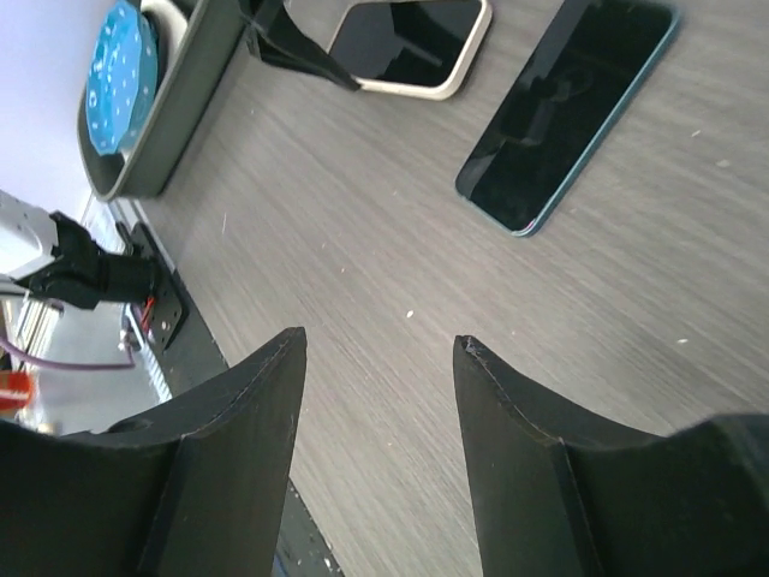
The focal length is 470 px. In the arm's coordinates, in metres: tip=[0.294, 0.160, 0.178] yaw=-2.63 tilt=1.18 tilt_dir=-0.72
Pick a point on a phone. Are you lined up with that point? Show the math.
Phone: pixel (594, 57)
Where the gripper would land, going straight down: (555, 360)
Gap right in the picture ≈ 0.038 m
Gap up in the picture ≈ 0.175 m
Picture right, in the arm's axes = (cos(yaw), sin(yaw)) = (cos(-2.63), sin(-2.63)) = (-0.872, -0.490)
Picture up, in the arm's axes = (-sin(yaw), cos(yaw)) = (0.490, -0.872)
Move = gap right × picture right + gap up × picture up = 0.038 × (-0.872, -0.490) + 0.175 × (0.490, -0.872) = (0.053, -0.171) m
Goal = tip + move = (0.294, 0.160) + (0.053, -0.171) = (0.347, -0.011) m
Distance to move = √(0.053² + (-0.171)²) = 0.179 m
Lined up (within 0.02 m)? 0.179 ≥ 0.02, so no
